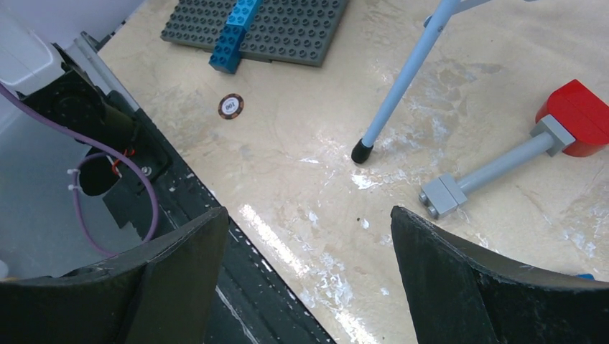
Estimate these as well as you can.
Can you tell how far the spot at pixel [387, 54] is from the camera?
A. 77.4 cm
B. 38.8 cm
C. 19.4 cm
B

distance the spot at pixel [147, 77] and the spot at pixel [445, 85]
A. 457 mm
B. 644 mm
A

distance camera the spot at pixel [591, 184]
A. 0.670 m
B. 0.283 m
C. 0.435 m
B

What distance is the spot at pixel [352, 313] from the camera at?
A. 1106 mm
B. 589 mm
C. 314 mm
C

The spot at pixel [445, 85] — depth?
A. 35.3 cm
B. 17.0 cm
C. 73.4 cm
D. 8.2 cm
A

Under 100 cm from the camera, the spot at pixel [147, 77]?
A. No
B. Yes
B

